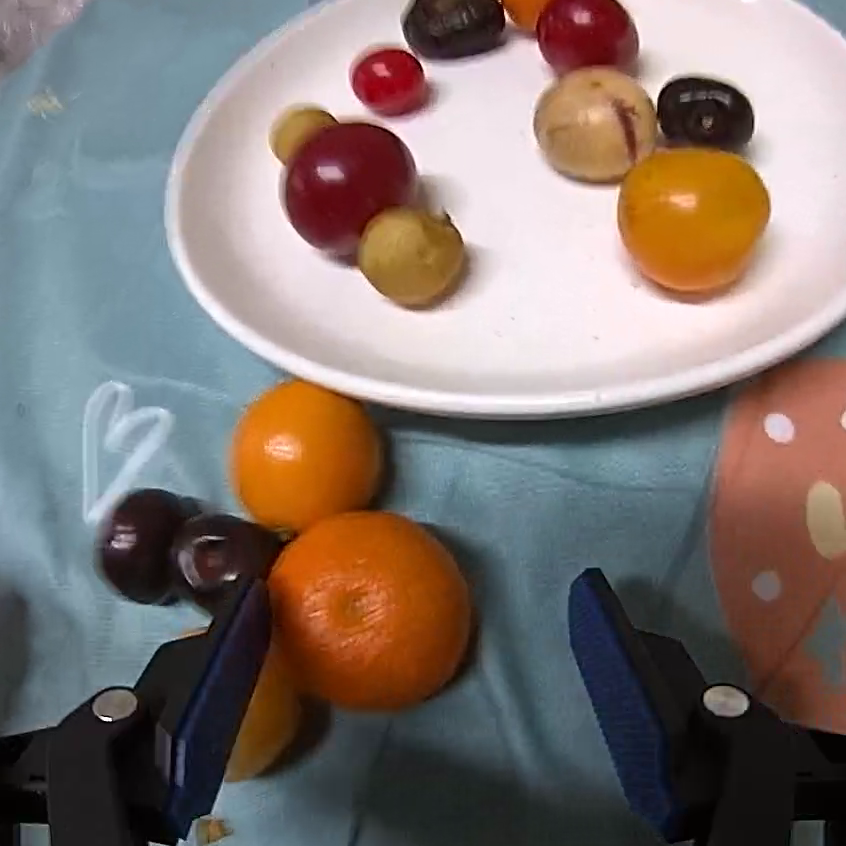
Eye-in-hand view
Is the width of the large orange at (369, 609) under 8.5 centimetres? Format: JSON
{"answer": true}
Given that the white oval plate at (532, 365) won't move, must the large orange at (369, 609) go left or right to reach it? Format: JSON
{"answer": "right"}
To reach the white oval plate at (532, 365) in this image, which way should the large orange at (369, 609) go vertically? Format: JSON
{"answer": "up"}
